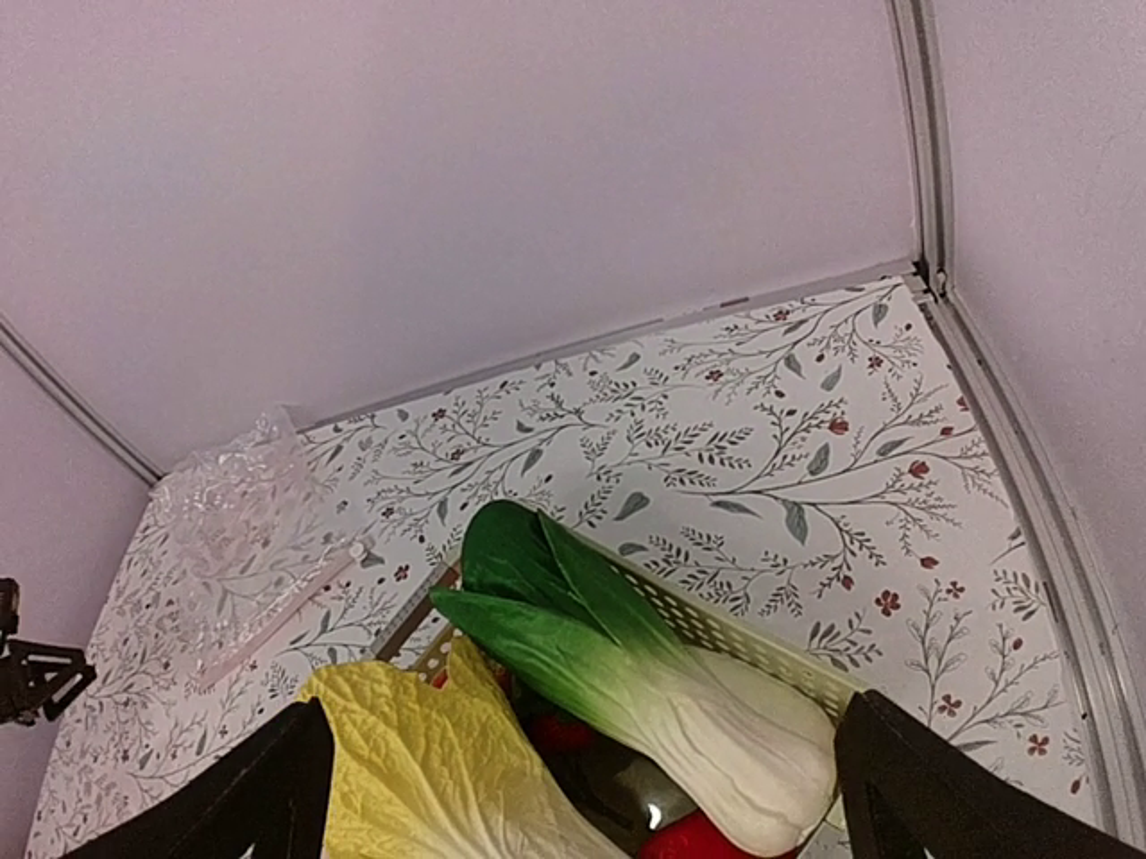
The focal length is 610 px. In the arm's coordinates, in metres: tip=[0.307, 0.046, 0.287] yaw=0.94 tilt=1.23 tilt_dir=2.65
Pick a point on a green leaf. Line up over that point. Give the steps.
Green leaf: at (817, 466)
Spot straight below the gripper: (749, 824)
Gap right in the image: about 0.078 m
Gap up in the image: about 0.248 m
Image right, in the arm's axes = (cos(yaw), sin(yaw)) = (cos(0.94), sin(0.94)) = (0.590, 0.808)
Image up, in the arm's axes = (-sin(yaw), cos(yaw)) = (-0.808, 0.590)
Move = gap right * image right + gap up * image up = 0.078 * (0.590, 0.808) + 0.248 * (-0.808, 0.590) = (-0.154, 0.209) m
Goal = tip + move = (0.307, 0.046) + (-0.154, 0.209) = (0.153, 0.255) m
Length of the move = sqrt((-0.154)^2 + 0.209^2) = 0.260 m
Lined up before moving (within 0.02 m)? 0.260 >= 0.02, so no
